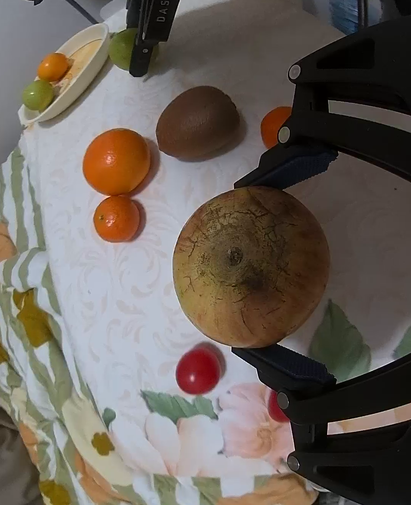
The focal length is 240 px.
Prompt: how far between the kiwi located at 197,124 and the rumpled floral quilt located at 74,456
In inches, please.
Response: 32.2 inches

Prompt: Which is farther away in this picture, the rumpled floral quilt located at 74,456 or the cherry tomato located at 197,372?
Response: The rumpled floral quilt

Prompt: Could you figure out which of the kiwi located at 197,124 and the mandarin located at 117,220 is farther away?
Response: The mandarin

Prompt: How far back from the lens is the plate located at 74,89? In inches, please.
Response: 8.1 inches

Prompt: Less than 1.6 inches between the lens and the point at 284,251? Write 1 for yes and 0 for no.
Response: 0

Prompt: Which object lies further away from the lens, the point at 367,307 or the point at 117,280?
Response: The point at 117,280

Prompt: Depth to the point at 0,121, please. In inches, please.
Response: 23.1 inches

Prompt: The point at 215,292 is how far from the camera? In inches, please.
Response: 3.3 inches

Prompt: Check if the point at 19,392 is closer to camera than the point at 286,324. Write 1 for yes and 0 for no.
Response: 0

